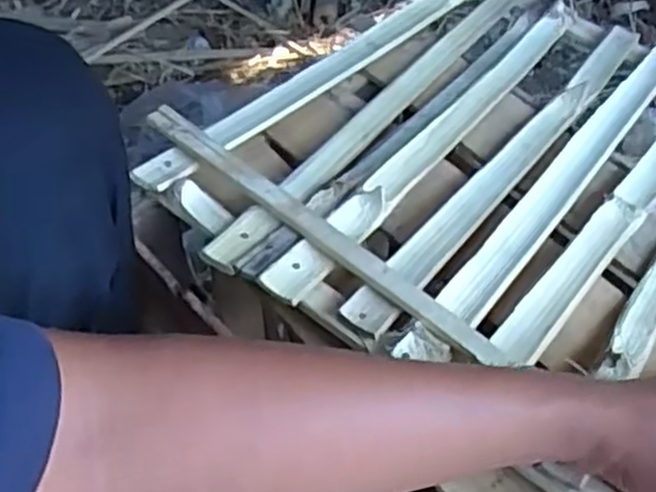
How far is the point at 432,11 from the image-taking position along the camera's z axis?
730 mm

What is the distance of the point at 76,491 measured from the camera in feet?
1.035

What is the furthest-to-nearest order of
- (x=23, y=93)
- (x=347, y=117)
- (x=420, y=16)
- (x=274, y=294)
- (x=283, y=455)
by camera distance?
(x=420, y=16) → (x=347, y=117) → (x=274, y=294) → (x=23, y=93) → (x=283, y=455)

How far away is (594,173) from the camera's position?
0.607 meters

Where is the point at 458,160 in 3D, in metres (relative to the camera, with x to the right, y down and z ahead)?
(0.107, -0.070, 0.609)

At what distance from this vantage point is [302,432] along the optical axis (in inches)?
13.70

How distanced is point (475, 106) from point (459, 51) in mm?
89

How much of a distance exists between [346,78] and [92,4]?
2.261 ft

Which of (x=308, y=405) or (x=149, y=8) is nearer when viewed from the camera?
(x=308, y=405)

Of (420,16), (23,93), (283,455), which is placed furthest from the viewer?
(420,16)

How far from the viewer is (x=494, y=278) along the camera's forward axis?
0.516 metres

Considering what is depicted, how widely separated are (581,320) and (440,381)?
0.181 m

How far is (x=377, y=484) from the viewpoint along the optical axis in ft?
1.233

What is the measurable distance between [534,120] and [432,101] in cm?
9.2

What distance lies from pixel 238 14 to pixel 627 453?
0.986 m

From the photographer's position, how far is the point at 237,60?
114.6 cm

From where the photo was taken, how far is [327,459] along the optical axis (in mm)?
355

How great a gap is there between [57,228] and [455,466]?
0.258 m

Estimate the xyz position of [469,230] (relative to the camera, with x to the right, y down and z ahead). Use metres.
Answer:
(0.105, -0.012, 0.550)

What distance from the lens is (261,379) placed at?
34.4 cm

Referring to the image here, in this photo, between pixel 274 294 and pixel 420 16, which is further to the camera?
pixel 420 16

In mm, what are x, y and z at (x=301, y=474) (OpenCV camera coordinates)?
(-11, 105, 353)

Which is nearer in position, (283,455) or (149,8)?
(283,455)
